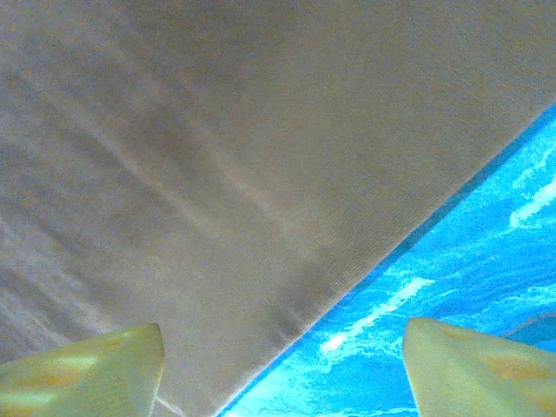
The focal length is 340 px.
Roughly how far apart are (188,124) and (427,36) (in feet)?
0.252

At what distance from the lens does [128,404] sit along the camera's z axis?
7.4 cm

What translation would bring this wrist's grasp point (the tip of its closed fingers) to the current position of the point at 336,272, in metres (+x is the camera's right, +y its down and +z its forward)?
(0.019, -0.013, 0.024)

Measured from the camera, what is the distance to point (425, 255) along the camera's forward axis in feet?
0.346

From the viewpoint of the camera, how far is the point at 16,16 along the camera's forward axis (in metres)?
0.124

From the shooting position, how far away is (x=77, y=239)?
15.7cm

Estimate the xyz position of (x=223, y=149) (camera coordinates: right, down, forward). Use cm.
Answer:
(-1.9, -2.0, 11.5)

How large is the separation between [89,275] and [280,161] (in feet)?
0.385

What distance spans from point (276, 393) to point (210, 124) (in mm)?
118

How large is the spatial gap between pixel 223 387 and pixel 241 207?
9.4 cm

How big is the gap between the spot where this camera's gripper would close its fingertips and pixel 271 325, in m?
0.044

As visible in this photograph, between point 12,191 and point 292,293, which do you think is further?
point 12,191

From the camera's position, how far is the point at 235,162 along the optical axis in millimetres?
115

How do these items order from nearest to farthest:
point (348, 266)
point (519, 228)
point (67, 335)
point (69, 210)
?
point (519, 228) → point (348, 266) → point (69, 210) → point (67, 335)

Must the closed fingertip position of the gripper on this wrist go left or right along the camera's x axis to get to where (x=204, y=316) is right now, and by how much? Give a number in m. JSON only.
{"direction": "left", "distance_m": 0.033}

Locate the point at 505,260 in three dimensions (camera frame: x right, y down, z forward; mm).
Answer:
(66, 15, 98)

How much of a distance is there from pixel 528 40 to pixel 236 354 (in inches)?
5.77

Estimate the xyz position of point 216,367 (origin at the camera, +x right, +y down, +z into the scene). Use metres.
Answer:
(-0.029, 0.073, 0.156)

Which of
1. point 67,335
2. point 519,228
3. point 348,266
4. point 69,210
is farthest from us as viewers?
point 67,335

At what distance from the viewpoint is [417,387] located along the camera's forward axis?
8.6 centimetres

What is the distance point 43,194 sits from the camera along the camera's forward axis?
15.4 centimetres

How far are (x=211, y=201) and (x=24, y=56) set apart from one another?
0.303 ft

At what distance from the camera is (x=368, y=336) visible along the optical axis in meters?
0.123

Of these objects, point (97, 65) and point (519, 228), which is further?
point (97, 65)

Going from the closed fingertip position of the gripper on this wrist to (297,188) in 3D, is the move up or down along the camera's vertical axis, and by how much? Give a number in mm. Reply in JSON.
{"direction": "up", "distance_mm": 42}

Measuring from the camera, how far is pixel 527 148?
0.087 m
